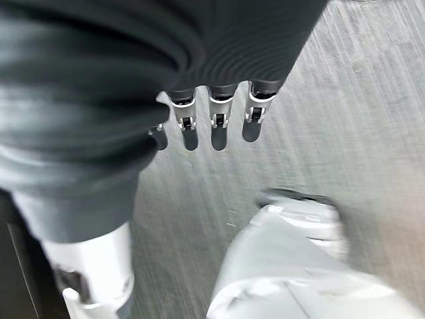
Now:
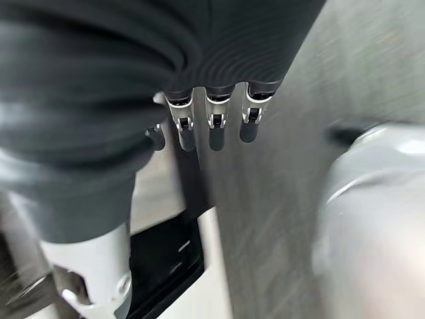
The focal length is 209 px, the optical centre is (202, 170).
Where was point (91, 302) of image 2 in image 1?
on the gripper
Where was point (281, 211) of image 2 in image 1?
[181, 295]
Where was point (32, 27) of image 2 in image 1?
on the gripper
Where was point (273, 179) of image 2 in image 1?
[168, 266]
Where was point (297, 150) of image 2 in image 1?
[180, 236]
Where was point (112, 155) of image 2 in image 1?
on the gripper
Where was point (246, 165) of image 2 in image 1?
[140, 257]
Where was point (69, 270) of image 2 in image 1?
on the gripper
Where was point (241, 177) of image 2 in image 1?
[139, 269]
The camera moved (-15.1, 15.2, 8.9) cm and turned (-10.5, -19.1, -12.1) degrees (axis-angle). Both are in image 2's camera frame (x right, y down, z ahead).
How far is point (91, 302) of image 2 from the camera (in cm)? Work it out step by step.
Match in image 1: it moves with the camera, so can't triangulate
Depth ≈ 7.5 cm
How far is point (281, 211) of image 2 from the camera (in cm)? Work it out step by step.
Match in image 1: (181, 295)
Lens distortion: small
With the camera's turn undone = (181, 295) rotated by (10.5, 19.1, 12.1) degrees = (230, 249)
Parallax in x = 230 − 281 = -51 px
Pixels from centre = 230 − 202 = 28 px
Depth = (focal length × move right − pixels from centre × move ahead) ÷ parallax = (209 × (-15.1) − 28 × 8.9) ÷ (-51) = (-3155.9 − 249.2) ÷ (-51) = -3405.1 ÷ (-51) = 66.8 cm
